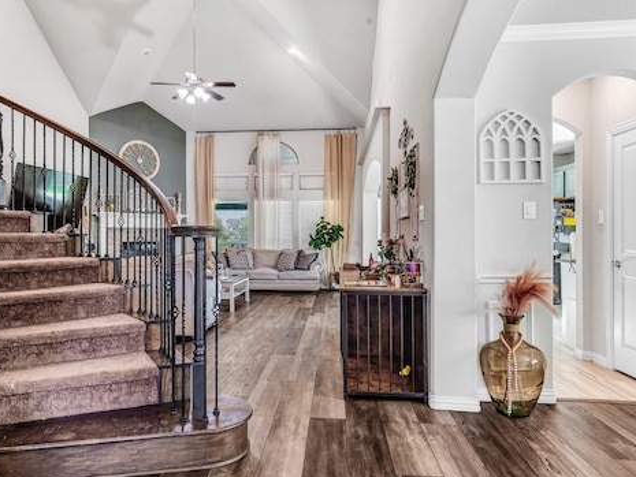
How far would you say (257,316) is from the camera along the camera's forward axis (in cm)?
586

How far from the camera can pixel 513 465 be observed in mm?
2072

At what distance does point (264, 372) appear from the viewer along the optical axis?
11.2 feet

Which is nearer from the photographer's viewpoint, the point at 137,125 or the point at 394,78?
the point at 394,78

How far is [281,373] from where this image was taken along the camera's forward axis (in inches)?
133

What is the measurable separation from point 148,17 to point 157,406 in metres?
5.82

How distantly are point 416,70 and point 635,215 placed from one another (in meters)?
2.07

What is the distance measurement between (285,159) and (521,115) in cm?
715

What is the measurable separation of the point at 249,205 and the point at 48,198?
532 centimetres

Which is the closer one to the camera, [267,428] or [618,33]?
[267,428]

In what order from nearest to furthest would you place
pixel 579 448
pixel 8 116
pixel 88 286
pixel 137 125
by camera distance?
1. pixel 579 448
2. pixel 88 286
3. pixel 8 116
4. pixel 137 125

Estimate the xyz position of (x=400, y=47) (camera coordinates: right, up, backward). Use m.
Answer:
(0.74, 1.76, -3.94)

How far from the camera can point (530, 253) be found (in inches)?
114

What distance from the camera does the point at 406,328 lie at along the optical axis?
12.0 ft

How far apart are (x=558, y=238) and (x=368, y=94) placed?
361 cm

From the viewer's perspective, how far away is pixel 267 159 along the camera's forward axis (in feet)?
31.3

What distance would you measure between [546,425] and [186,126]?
903 cm

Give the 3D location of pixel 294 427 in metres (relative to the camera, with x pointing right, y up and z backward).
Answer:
(-0.14, -1.11, -2.43)

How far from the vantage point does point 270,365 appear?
360cm

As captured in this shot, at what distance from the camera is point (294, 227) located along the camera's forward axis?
966cm

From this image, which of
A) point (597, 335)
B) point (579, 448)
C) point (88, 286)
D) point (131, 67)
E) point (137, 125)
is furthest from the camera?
point (137, 125)

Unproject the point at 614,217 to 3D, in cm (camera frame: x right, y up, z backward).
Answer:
(244, 16, -364)
